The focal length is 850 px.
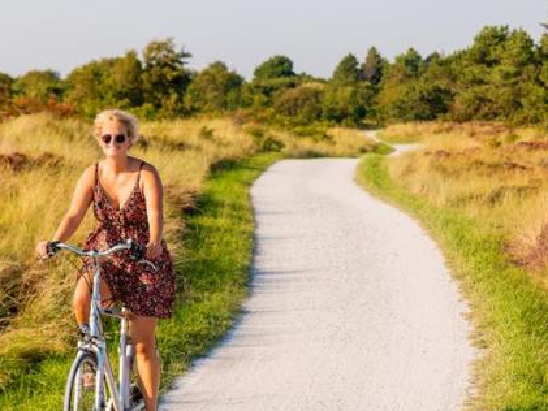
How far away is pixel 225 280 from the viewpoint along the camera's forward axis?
10.2 m

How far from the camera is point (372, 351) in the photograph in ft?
25.5

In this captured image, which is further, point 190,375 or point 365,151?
point 365,151

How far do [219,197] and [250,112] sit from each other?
27.7m

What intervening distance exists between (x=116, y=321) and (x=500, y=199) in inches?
404

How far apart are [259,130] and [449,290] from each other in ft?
81.0

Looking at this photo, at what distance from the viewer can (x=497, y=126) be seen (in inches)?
1883

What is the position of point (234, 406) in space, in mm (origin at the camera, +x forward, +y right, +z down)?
(6289, -289, 1494)

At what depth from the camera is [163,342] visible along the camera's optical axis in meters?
7.56

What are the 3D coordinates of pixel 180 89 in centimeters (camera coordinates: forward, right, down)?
(4221, -464, -577)

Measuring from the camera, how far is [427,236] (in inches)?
537

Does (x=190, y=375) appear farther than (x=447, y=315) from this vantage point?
No

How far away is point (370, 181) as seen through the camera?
21.5 meters

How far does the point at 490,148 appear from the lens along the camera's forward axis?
2886 cm

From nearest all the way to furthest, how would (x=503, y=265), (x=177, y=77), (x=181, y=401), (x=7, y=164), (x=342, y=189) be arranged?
1. (x=181, y=401)
2. (x=503, y=265)
3. (x=7, y=164)
4. (x=342, y=189)
5. (x=177, y=77)

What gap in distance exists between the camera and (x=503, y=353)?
7.50 m

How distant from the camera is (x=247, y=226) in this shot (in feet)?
46.3

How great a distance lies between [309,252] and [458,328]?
424 centimetres

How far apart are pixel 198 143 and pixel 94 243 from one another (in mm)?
20022

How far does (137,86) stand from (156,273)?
3659 cm

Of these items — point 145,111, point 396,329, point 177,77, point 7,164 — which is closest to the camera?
point 396,329

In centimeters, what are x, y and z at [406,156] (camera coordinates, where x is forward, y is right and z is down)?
(2566, 394, -145)

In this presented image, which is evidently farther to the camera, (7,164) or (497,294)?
(7,164)
